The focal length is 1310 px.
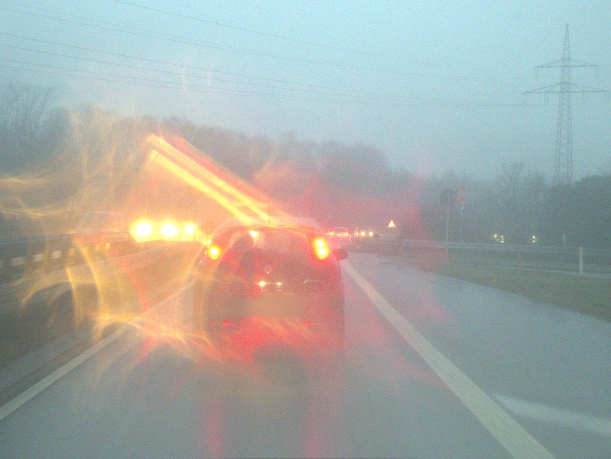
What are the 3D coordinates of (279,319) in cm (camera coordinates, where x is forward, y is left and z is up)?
(1286, 26, -88)

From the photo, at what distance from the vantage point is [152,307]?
42.3ft

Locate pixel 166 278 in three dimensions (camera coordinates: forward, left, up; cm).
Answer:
(1280, 136, -47)

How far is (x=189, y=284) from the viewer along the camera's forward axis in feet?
42.4

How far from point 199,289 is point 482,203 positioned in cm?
5072

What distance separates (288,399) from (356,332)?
0.93 metres

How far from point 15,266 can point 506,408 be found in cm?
736

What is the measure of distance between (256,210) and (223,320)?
1.13 metres

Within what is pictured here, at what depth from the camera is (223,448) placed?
12.7 metres

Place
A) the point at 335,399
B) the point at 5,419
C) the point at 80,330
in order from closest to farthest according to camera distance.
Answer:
the point at 5,419
the point at 335,399
the point at 80,330

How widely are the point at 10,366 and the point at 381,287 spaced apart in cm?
361

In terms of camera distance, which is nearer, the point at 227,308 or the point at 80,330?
the point at 227,308

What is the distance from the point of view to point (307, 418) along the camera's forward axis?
12.8 metres

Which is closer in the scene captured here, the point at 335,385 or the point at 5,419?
the point at 5,419

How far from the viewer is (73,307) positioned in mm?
17697

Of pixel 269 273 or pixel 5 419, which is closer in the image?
pixel 5 419

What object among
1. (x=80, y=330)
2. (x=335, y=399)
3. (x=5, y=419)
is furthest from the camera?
(x=80, y=330)

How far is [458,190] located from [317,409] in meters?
50.6

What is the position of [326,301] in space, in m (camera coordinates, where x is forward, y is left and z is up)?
(12.80, -0.21, -0.70)

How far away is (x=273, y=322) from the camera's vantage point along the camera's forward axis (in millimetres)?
12892

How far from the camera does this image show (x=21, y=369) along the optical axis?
1213 cm

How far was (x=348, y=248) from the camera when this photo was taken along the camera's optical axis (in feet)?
41.8

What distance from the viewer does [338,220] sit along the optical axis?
42.6 ft
